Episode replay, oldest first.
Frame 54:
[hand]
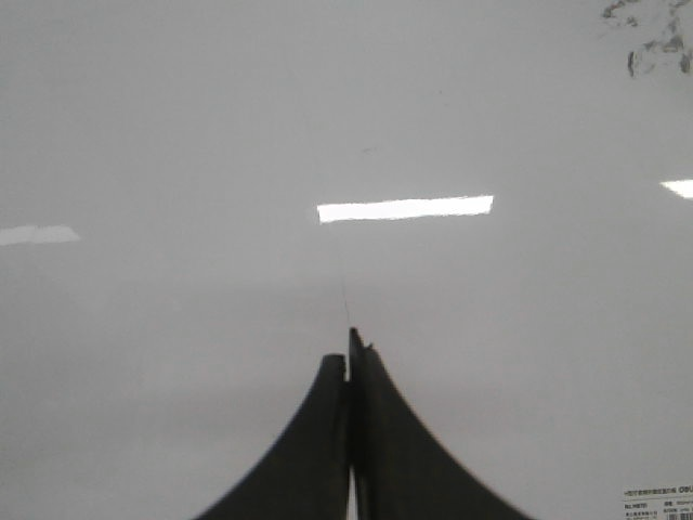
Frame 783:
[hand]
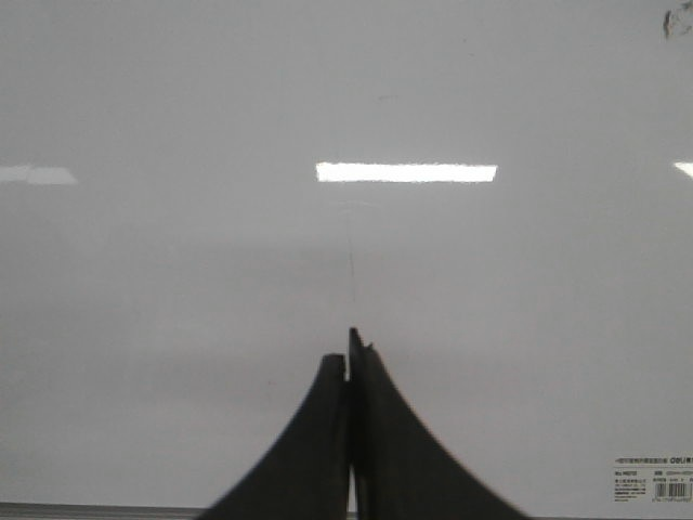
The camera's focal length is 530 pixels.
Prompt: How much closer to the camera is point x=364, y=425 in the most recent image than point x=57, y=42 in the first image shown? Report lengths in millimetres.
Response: 243

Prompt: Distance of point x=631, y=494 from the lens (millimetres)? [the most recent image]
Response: 306

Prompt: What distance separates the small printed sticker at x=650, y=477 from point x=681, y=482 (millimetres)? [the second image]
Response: 18

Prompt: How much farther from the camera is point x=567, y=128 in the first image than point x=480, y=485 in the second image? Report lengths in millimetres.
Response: 243

